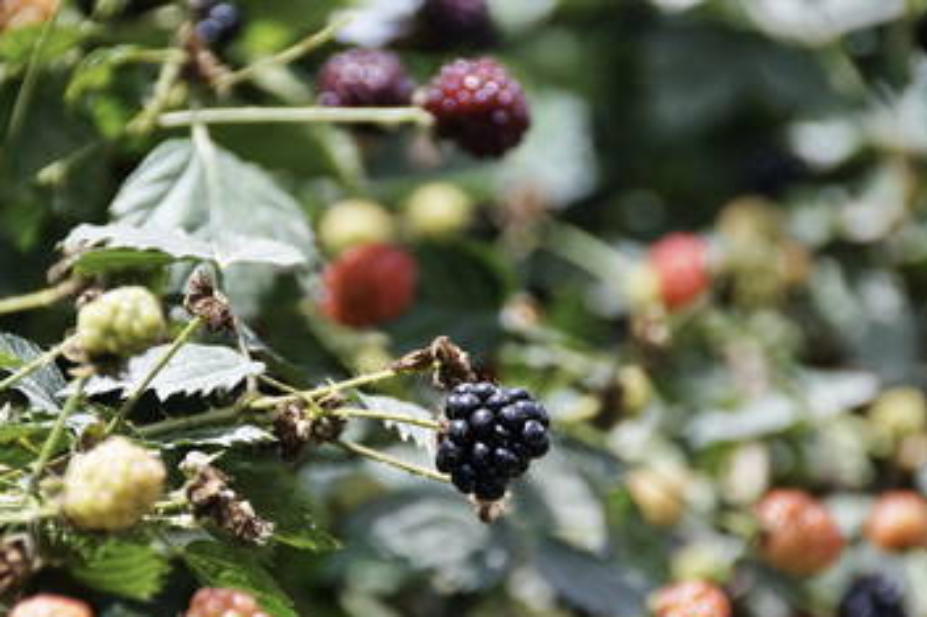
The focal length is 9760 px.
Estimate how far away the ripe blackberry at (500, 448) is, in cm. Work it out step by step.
Edge pixels: (490, 382), (490, 501)
Physical size ~ 2.2 cm
Apparent size = 501 - 382 = 119 px
Depth = focal length * physical size / apparent size = 9760 * 2.2 / 119 = 180.4 cm
